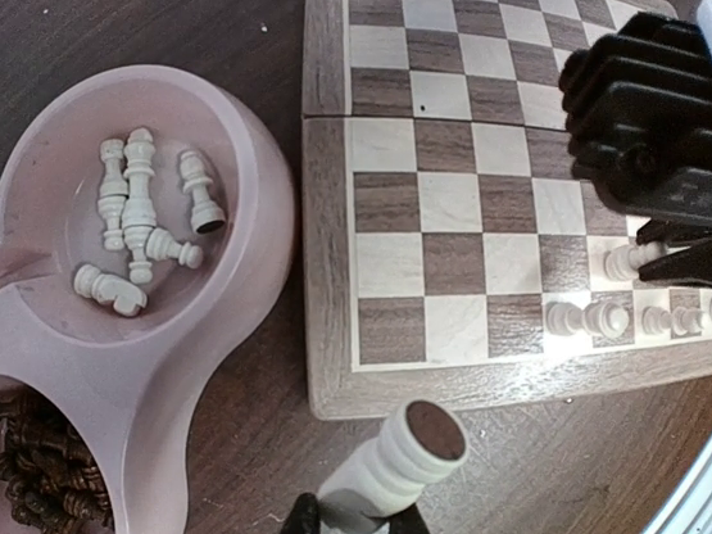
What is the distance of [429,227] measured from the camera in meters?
0.200

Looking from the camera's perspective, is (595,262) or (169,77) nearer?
(169,77)

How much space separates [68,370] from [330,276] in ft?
0.409

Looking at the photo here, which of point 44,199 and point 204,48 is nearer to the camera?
point 44,199

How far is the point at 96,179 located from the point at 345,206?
0.443 ft

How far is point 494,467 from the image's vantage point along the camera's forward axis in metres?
0.212

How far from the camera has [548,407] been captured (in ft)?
0.718

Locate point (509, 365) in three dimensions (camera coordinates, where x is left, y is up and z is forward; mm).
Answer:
(-74, -47, 196)

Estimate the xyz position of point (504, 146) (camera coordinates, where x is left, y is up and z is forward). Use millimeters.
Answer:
(-77, 62, 209)

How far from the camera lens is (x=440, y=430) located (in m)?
0.074

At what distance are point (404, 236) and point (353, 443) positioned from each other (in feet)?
0.351

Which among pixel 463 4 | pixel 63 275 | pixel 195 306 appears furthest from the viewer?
pixel 463 4

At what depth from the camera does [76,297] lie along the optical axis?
184mm

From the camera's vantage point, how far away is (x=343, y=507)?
0.268ft

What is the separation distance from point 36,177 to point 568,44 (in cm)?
31.1

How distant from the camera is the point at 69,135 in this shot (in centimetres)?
18.0

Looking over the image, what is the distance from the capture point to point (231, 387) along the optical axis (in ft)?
0.680

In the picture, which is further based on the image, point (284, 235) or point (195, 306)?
point (284, 235)

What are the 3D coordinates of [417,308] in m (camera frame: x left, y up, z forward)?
(-0.028, -0.019, 0.195)

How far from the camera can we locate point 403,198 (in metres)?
0.201

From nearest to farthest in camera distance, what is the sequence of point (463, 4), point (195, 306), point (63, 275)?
1. point (195, 306)
2. point (63, 275)
3. point (463, 4)

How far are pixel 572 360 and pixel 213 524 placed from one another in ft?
0.687

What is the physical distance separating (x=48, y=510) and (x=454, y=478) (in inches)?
8.78
